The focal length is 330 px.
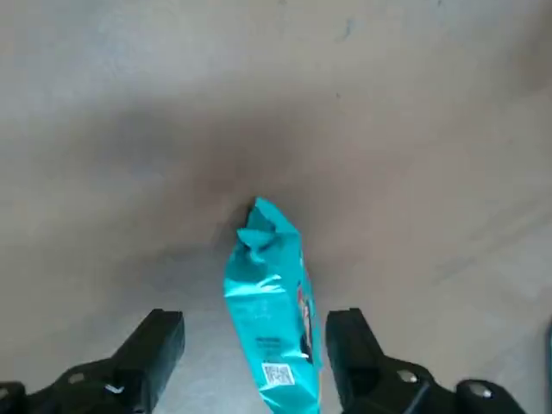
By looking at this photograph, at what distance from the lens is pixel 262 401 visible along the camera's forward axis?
0.233 m

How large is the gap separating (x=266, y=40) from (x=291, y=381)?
0.175m

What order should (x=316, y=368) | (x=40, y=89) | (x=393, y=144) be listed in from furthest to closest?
(x=393, y=144) → (x=316, y=368) → (x=40, y=89)

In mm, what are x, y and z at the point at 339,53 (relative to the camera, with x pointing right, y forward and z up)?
(33, 179, 84)

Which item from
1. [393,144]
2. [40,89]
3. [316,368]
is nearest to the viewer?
[40,89]

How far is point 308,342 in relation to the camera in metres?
0.169

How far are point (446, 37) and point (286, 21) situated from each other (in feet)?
0.323

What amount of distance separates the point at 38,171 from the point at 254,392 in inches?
7.41

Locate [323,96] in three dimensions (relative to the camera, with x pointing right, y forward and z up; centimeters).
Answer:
(2.4, 18.3, 6.3)

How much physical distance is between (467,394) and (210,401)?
0.600 ft

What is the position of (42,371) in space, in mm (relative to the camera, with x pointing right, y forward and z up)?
(-129, 181, -88)

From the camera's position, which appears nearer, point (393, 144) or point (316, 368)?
point (316, 368)

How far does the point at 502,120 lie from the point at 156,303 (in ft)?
0.822

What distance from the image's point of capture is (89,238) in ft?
0.553

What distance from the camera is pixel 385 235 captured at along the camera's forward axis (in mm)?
223

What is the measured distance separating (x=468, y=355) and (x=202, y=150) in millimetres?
282

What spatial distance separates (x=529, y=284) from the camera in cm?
28.3

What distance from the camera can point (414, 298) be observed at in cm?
24.7

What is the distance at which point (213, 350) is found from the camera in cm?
20.9

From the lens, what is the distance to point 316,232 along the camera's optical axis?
20.6cm

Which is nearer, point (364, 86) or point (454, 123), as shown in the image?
point (364, 86)

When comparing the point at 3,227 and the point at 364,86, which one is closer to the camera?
the point at 3,227

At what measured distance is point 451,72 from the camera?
0.661 ft
